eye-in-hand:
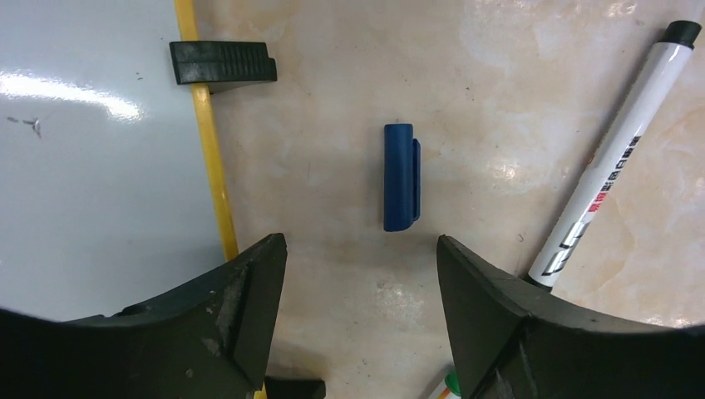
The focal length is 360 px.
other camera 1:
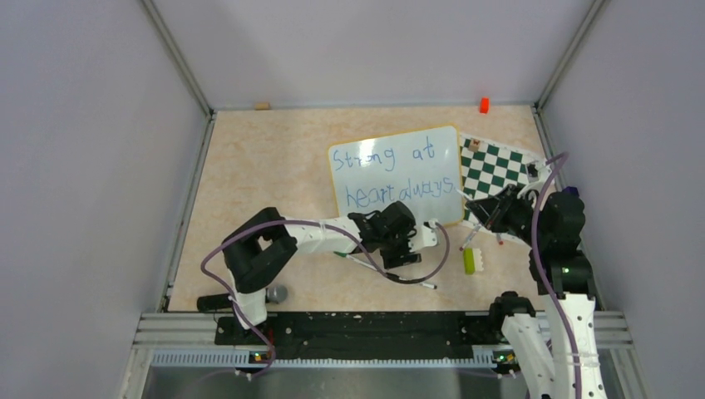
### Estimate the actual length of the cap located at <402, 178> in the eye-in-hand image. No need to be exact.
End to end, the cap located at <402, 178> in the eye-in-hand image spans about 4 cm.

